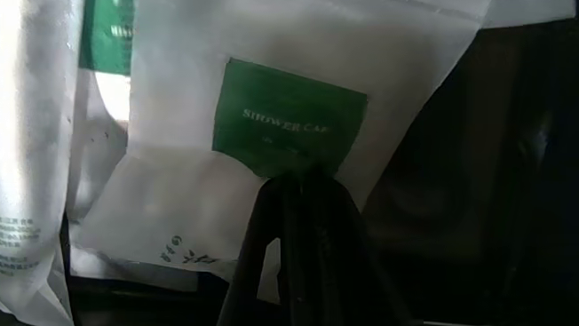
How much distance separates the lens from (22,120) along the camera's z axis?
13.7 centimetres

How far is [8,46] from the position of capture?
13.2 centimetres

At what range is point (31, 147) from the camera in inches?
5.47

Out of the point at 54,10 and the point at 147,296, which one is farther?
the point at 147,296

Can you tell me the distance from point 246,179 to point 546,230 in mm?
72

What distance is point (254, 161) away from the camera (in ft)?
0.440

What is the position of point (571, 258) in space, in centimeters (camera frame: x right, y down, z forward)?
(6.2, 2.1, 12.9)

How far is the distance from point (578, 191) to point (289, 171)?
0.063 m

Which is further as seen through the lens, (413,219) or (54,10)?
(413,219)

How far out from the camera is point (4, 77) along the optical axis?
0.134 metres

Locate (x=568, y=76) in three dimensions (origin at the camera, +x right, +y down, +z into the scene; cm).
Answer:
(6.2, -1.9, 13.4)

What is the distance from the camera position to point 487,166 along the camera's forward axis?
148 millimetres

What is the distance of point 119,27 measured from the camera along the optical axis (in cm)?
13.7

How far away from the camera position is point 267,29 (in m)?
0.120

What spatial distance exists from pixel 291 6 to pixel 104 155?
0.066 m

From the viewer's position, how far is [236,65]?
0.405ft

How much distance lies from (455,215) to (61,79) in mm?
104

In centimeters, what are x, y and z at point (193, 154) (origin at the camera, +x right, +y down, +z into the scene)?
(-2.3, -0.2, 13.5)

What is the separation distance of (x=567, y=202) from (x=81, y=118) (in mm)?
118

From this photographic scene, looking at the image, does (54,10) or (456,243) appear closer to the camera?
(54,10)

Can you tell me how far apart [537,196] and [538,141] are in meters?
0.014
